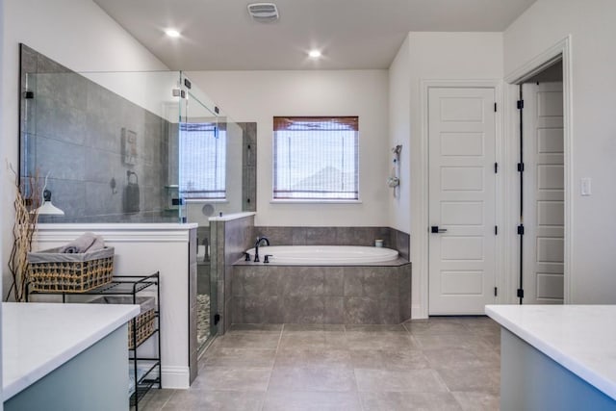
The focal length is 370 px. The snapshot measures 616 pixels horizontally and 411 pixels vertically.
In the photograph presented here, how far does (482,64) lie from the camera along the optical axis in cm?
347

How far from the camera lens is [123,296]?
6.73ft

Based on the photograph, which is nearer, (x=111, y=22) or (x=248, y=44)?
(x=111, y=22)

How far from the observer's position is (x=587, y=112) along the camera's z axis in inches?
94.7

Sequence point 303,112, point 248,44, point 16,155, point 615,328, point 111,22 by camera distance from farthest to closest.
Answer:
point 303,112 → point 248,44 → point 111,22 → point 16,155 → point 615,328

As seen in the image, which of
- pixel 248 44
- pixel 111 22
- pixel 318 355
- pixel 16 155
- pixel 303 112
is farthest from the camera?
pixel 303 112

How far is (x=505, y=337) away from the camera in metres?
1.07

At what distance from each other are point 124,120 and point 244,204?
5.26ft

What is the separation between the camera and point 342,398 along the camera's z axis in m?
2.04

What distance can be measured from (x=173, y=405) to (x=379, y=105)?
146 inches

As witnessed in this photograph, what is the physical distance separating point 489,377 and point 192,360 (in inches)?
72.5

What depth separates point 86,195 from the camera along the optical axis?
2.54 metres

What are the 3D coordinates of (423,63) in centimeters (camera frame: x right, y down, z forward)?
(110, -135, 347)

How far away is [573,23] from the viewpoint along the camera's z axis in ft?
8.32

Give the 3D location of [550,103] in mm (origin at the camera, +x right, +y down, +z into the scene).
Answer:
(2202, -928, 3334)

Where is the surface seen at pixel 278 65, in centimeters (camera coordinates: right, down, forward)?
(-34, -163, 428)

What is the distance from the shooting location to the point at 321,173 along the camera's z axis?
447cm

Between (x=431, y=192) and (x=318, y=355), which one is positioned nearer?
(x=318, y=355)

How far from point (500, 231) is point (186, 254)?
2.82 m

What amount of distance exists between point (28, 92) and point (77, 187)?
0.63 metres

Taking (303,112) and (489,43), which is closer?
(489,43)

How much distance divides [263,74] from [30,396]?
166 inches

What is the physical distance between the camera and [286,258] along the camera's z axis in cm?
350
